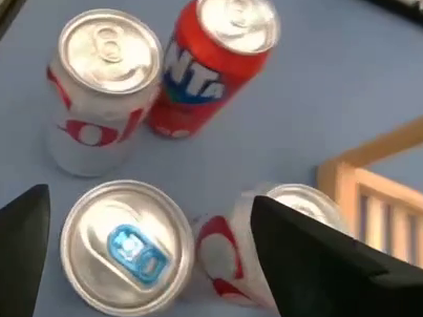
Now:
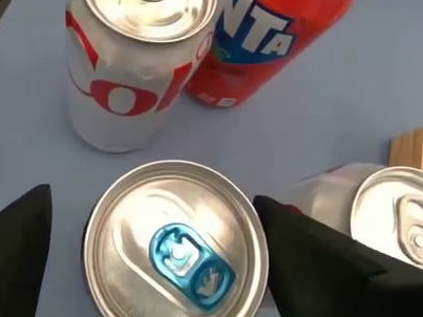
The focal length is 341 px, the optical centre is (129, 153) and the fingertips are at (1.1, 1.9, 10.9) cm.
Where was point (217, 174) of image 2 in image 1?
[157, 191]
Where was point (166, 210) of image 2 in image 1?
[120, 216]
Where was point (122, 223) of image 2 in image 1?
[88, 224]
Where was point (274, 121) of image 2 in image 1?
[220, 149]
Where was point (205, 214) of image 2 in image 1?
[148, 218]
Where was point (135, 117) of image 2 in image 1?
[102, 147]
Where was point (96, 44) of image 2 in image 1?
[70, 93]
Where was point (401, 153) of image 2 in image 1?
[325, 176]
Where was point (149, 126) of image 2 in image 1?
[113, 154]
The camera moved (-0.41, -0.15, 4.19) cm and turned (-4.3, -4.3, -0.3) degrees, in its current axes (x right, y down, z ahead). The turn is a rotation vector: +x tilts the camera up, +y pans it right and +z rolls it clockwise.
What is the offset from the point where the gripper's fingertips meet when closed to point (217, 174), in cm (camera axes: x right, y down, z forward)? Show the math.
In image 1: (157, 191)
Lens distortion: small
Corrected for the turn = (157, 191) rotated by (4.3, 4.3, 0.3) degrees = (183, 166)
Shift in x = 183 - 217 = -34 px
Pixels from centre = 183 - 129 = 54 px
Depth = (focal length × move right - pixels from centre × move ahead) / shift = (341 × (-0.41) - 54 × 4.19) / (-34) = (-139.81 - 226.26) / (-34) = -366.07 / (-34) = 10.8 cm
Right of the camera = (x - centre x) × depth / focal length = (217 - 129) × 10.8 / 341 = 2.8 cm
Down from the camera = (y - centre y) × depth / focal length = (174 - 153) × 10.8 / 341 = 0.7 cm
From the fingertips = (right, down, depth) - fingertips = (2.8, 0.7, 10.8) - (1.1, 1.9, 10.9) = (1.7, -1.2, -0.1) cm
Between the fingers? maybe
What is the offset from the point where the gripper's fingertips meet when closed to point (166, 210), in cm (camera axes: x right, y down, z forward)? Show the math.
In image 1: (120, 216)
Lens distortion: small
Corrected for the turn = (120, 216) rotated by (4.3, 4.3, 0.3) degrees = (145, 190)
Shift in x = 145 - 166 = -21 px
Pixels from centre = 145 - 129 = 16 px
Depth = (focal length × move right - pixels from centre × move ahead) / shift = (341 × (-0.41) - 16 × 4.19) / (-21) = (-139.81 - 67.04) / (-21) = -206.85 / (-21) = 9.8 cm
Right of the camera = (x - centre x) × depth / focal length = (166 - 129) × 9.8 / 341 = 1.1 cm
Down from the camera = (y - centre y) × depth / focal length = (210 - 153) × 9.8 / 341 = 1.6 cm
From the fingertips = (right, down, depth) - fingertips = (1.1, 1.6, 9.8) - (1.1, 1.9, 10.9) = (0.0, -0.3, -1.1) cm
Between the fingers? yes
